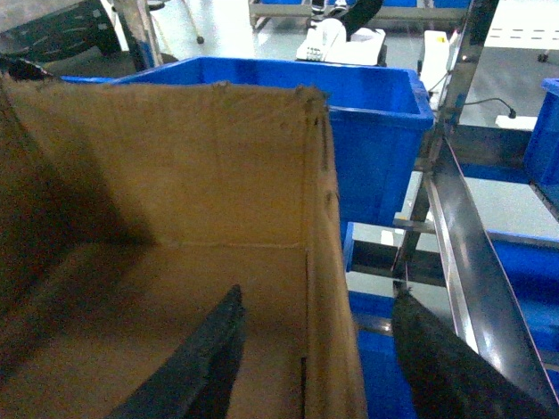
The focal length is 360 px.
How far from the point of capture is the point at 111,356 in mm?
332

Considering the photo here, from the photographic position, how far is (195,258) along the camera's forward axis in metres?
0.404

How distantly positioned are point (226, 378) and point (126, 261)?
1.203ft

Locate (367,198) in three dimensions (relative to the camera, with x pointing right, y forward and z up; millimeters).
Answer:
(133, 539, 17)

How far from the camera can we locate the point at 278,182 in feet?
1.185

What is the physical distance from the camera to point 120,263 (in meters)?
0.407

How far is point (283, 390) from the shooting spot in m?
0.294

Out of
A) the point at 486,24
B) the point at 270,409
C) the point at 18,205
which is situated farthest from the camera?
the point at 486,24

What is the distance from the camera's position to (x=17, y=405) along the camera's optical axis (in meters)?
0.295

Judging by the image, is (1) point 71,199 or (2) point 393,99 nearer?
(1) point 71,199

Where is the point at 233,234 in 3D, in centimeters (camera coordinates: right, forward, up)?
(-5.3, 41.0, -2.8)

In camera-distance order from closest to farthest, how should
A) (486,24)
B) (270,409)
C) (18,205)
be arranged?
(270,409)
(18,205)
(486,24)

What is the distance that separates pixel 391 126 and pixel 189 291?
12.46 inches

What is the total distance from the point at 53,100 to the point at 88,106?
3.5cm

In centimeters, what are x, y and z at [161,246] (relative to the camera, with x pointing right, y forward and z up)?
(-13.8, 42.0, -4.4)

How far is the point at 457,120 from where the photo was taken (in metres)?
0.743

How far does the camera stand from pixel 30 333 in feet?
1.120

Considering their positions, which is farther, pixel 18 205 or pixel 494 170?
pixel 494 170

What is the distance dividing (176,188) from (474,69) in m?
0.619

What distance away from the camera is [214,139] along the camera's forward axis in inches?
13.38

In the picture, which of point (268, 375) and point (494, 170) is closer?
point (268, 375)

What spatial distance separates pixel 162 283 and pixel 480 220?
1.234ft

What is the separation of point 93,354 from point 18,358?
6.5cm
